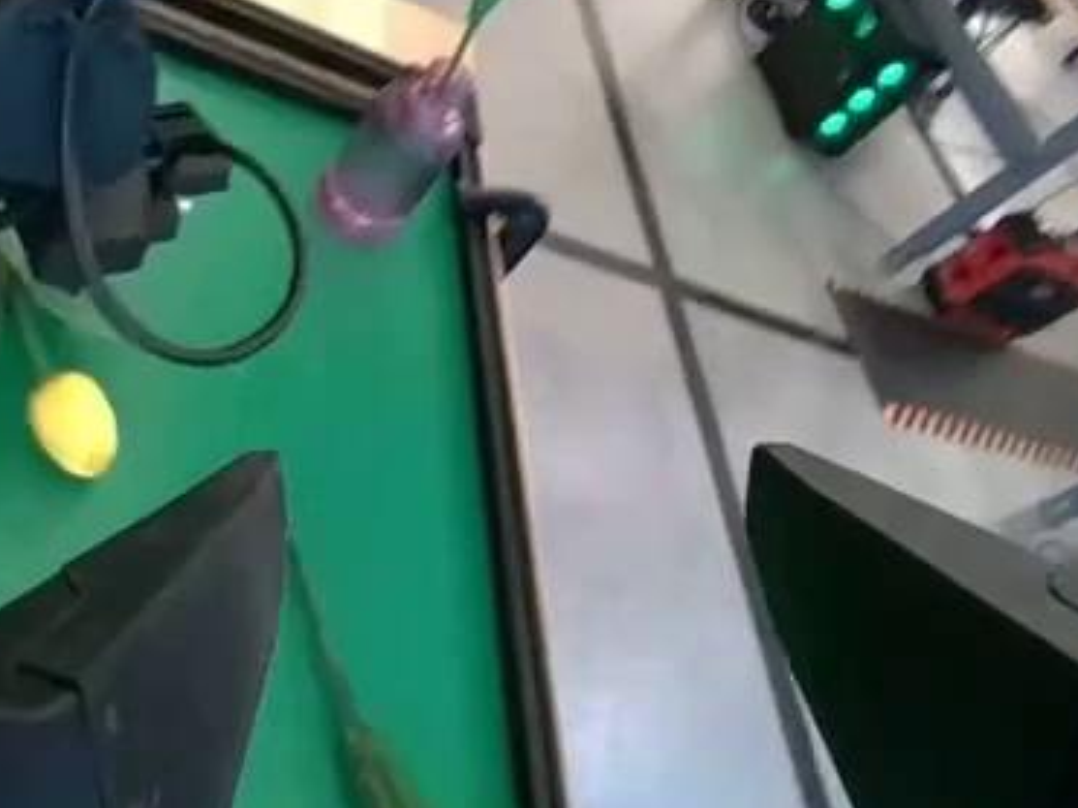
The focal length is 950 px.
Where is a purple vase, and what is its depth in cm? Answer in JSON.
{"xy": [390, 167], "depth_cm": 58.8}
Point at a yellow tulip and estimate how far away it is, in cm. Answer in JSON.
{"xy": [74, 417], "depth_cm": 43.1}
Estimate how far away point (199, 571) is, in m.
0.075
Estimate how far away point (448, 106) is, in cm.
57.7
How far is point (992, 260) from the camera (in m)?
2.945
